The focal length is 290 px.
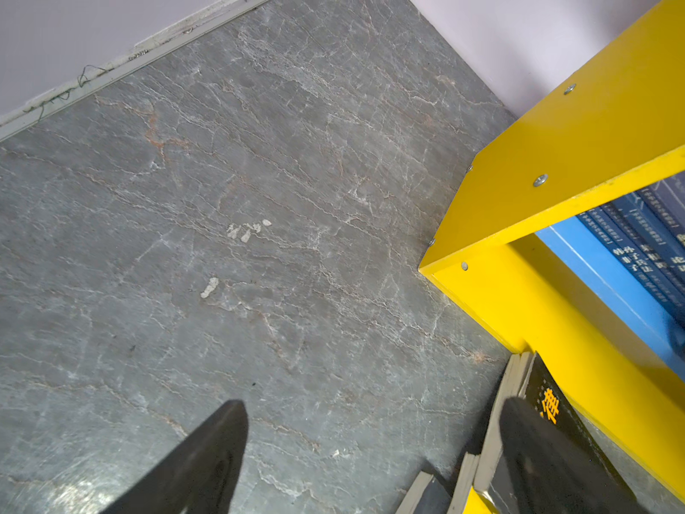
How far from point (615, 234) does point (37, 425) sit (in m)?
0.384

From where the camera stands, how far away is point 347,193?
0.306 metres

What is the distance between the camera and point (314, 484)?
0.230 meters

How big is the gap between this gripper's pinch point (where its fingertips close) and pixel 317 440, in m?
0.171

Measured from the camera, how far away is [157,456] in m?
0.207

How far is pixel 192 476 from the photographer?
0.238 ft

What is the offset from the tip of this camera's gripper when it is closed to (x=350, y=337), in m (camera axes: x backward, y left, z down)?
(-0.174, -0.001, 0.020)

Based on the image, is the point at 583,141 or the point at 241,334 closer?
the point at 583,141

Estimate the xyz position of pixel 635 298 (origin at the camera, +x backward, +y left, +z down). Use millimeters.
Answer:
(-192, -214, 28)

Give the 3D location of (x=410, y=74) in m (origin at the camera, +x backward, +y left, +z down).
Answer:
(-0.387, -0.095, -0.235)

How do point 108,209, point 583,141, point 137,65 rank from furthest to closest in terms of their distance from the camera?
1. point 137,65
2. point 108,209
3. point 583,141

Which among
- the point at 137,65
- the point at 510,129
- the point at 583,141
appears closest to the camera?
the point at 583,141

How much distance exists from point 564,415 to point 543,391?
40 mm

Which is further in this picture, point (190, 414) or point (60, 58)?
point (60, 58)

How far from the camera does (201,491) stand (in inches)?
3.21

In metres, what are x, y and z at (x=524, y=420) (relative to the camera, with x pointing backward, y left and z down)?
(-0.078, -0.052, 0.043)

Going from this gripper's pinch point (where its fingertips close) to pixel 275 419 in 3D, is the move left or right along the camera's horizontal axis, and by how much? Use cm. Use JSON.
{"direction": "left", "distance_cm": 5.9}

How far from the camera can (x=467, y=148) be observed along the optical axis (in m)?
0.387

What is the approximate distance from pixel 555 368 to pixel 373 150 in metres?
0.323

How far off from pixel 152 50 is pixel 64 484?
317mm

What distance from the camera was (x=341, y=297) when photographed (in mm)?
275

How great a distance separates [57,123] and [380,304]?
29.4 cm

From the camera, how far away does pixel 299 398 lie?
242 mm

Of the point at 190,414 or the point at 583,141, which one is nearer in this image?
the point at 583,141

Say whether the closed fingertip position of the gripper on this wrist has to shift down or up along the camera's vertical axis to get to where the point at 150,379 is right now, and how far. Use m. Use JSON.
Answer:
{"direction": "down", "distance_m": 0.030}

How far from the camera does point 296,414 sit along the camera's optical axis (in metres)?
0.238

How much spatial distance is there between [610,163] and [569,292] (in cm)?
28.6
